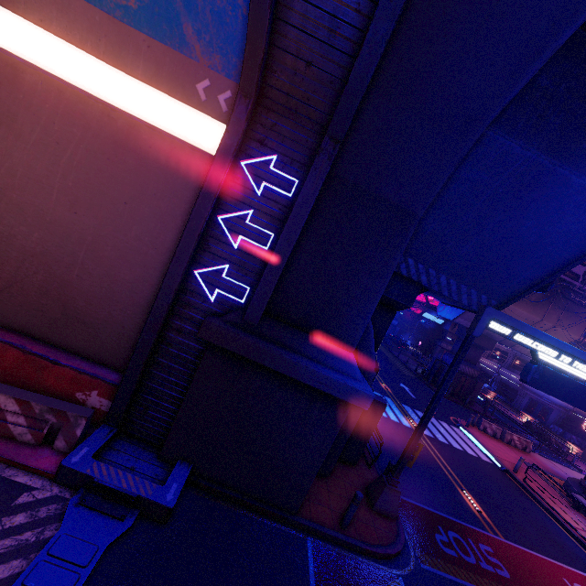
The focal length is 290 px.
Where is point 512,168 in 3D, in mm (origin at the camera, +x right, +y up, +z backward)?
(5388, 3048, -7199)

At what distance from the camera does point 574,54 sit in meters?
6.61

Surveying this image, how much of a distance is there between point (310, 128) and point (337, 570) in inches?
410

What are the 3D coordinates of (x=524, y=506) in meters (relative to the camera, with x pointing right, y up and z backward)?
(11.50, -10.64, -14.58)

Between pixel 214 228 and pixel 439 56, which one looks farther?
pixel 214 228

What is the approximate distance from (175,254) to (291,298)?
9.87ft

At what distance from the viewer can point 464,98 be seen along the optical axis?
573 cm

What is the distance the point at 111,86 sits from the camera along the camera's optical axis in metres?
7.35

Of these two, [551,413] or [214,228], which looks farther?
[551,413]

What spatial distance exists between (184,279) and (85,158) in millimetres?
3894

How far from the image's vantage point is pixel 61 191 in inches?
289

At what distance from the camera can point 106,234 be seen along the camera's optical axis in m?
7.58

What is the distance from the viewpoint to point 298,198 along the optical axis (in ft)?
22.6

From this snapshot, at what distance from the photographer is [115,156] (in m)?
7.33

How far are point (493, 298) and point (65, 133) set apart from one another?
13.5m

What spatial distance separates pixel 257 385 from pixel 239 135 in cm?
594

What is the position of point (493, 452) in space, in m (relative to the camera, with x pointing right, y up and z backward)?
(13.49, -10.77, -19.75)

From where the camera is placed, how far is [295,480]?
7578 millimetres

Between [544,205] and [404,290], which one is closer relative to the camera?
[544,205]

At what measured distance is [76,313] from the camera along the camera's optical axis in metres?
7.81

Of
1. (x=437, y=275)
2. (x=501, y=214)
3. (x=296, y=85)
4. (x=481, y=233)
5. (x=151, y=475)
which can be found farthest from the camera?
(x=437, y=275)

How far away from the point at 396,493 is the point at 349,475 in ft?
5.43

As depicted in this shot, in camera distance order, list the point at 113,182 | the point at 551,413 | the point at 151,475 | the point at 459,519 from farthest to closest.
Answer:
1. the point at 551,413
2. the point at 459,519
3. the point at 113,182
4. the point at 151,475
